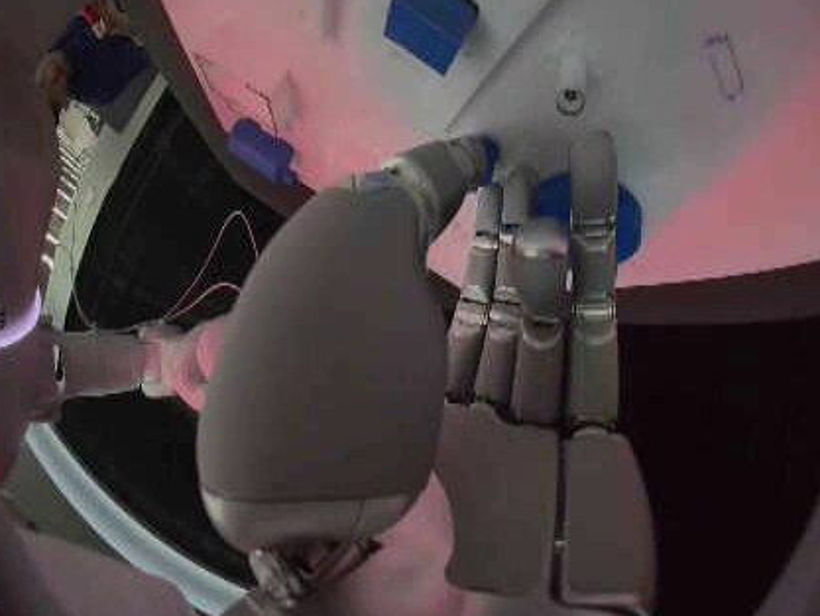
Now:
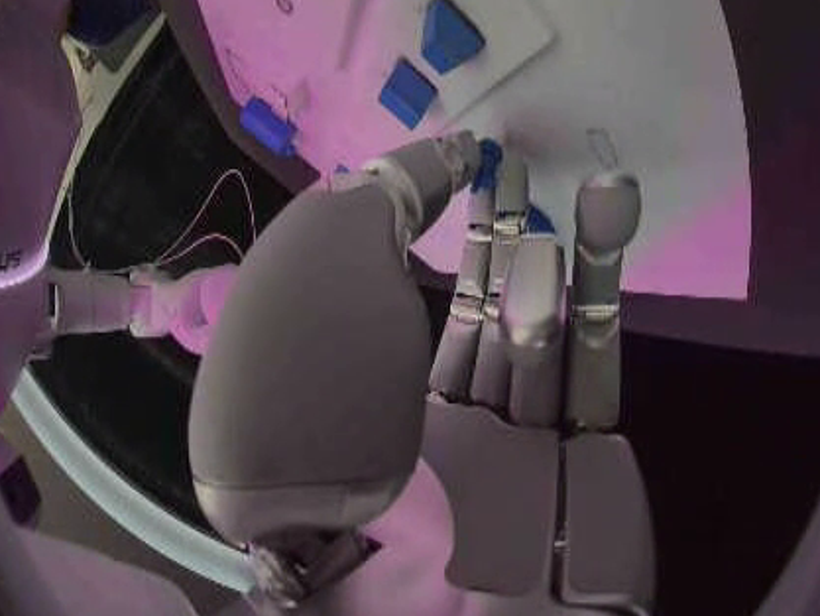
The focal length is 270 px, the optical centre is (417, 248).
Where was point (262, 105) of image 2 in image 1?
[250, 125]
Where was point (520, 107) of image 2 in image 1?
[606, 17]
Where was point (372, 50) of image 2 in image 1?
out of view
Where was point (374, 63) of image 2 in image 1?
[374, 0]
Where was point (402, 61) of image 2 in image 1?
out of view
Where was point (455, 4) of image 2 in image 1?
out of view
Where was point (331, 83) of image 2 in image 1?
[320, 62]
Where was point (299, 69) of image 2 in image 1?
[280, 56]
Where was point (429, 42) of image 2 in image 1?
out of view
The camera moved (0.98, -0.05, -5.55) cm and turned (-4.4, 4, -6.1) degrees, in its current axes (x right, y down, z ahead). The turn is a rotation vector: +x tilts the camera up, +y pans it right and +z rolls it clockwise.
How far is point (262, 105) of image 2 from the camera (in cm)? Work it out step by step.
In image 1: (250, 125)
Lens distortion: too large to triangulate
Depth by eye ≈ 24.6 cm
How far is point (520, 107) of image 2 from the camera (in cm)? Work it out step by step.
In image 1: (606, 17)
Lens distortion: too large to triangulate
Depth by eye ≈ 11.1 cm
